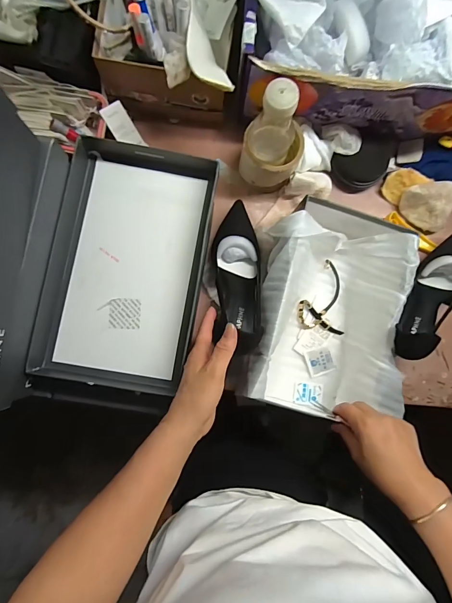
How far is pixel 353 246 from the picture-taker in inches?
21.32

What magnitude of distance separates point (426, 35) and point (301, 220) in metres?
0.362

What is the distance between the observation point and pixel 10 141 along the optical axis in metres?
0.322

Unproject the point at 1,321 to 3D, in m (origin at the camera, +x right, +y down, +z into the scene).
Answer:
(-0.225, 0.020, 0.345)

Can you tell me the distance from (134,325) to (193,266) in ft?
0.364

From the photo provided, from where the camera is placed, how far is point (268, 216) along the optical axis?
573 millimetres

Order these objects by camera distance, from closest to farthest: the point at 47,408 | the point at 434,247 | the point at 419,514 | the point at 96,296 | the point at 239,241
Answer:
1. the point at 419,514
2. the point at 96,296
3. the point at 239,241
4. the point at 434,247
5. the point at 47,408

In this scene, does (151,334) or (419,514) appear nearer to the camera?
(419,514)

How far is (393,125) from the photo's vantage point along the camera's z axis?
55.3cm

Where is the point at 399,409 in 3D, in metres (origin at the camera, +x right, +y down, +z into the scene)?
(0.241, 0.150, 0.480)

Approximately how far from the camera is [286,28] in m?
0.436

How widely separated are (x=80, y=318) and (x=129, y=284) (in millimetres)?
75

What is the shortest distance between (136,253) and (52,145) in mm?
155

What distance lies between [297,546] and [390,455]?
153 mm

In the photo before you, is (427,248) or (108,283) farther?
(427,248)

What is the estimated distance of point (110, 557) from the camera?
0.986ft

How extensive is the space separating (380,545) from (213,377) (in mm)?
227

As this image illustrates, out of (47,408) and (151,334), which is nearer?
(151,334)

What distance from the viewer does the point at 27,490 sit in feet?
3.825

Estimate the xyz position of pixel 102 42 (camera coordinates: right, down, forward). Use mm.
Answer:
(-178, -372, 497)

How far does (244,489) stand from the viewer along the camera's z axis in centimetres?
39.1

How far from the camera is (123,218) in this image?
0.474 meters

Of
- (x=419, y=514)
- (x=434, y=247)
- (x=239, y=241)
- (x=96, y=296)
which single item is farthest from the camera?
(x=434, y=247)
